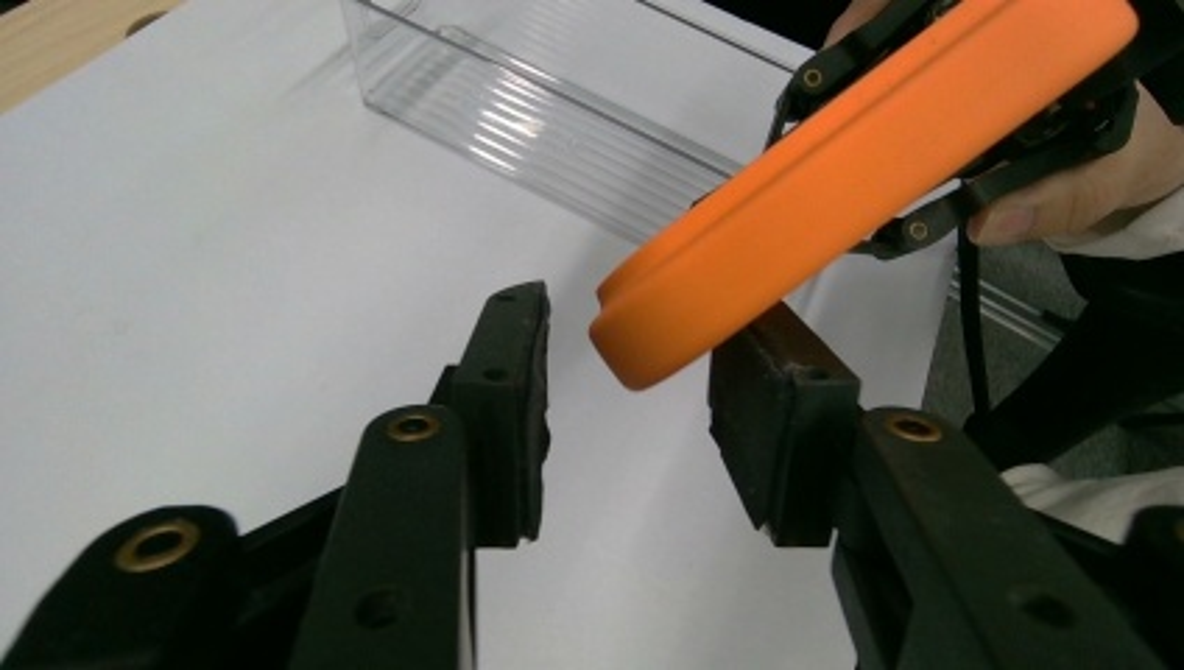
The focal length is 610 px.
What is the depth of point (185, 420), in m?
0.26
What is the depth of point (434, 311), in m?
0.30
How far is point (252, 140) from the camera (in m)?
0.33
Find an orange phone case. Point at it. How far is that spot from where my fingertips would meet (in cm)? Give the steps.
Where the fingertips would meet: at (647, 369), depth ~ 11.2 cm
Orange phone case: at (1003, 51), depth ~ 7.4 cm
Forward = object depth - fingertip depth = 7.4 - 11.2 = -3.8 cm
Right of the fingertips ~ 4.1 cm
Down from the fingertips ~ -4.2 cm
Distance = sqrt(forward**2 + right**2 + down**2) = sqrt((-3.8)**2 + 4.1**2 + (-4.2)**2) = 7.0 cm
